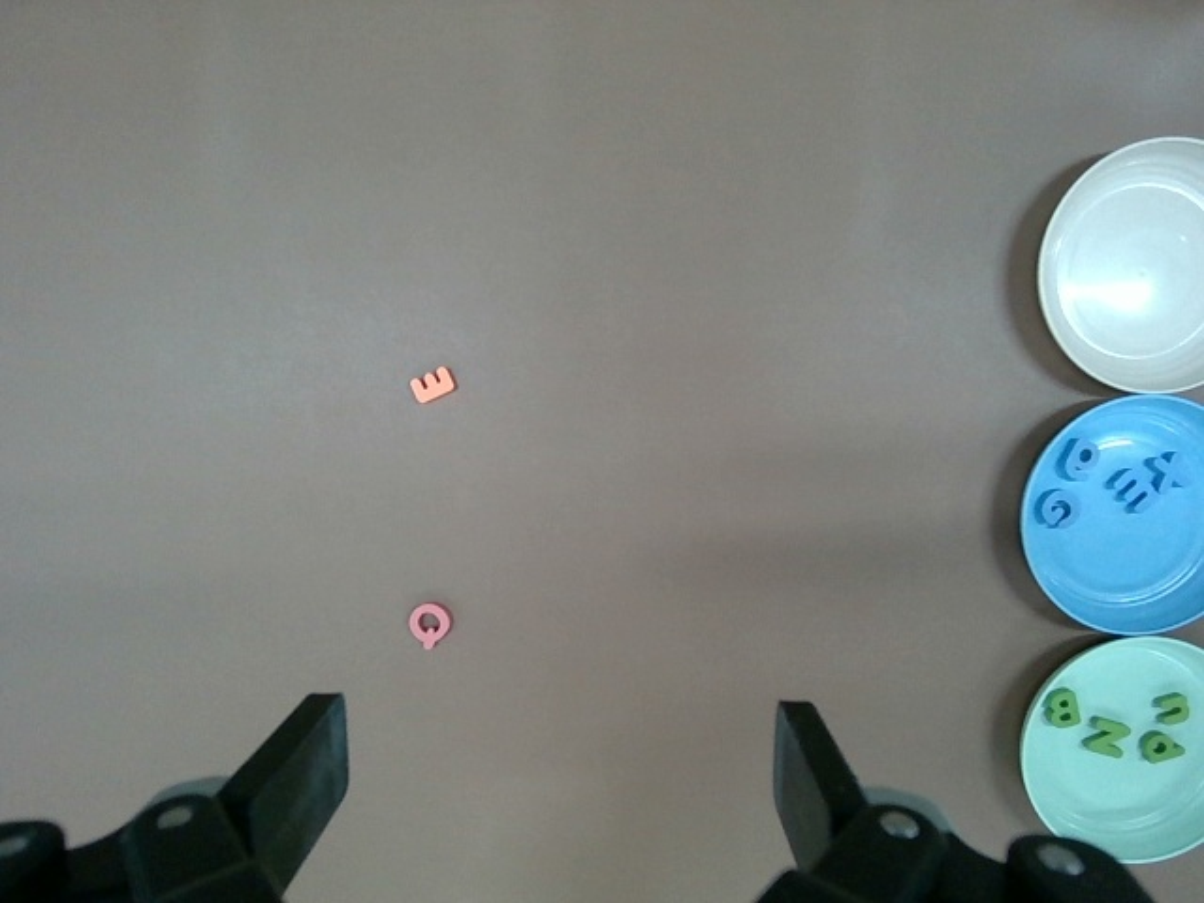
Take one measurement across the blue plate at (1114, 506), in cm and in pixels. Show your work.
Physical span ≈ 19.0 cm
Opposite edges: (1111, 401), (1111, 631)
Span in pixels = 631 - 401 = 230 px
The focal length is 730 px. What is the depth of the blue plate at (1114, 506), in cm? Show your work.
Depth = focal length · physical span / span in pixels = 730 · 19.0 / 230 = 60.3 cm
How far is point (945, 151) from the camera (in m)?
0.581
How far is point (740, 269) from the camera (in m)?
0.587
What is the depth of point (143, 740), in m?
0.616
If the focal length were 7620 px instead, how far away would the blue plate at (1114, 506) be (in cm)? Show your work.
Depth = focal length · physical span / span in pixels = 7620 · 19.0 / 230 = 629.5 cm
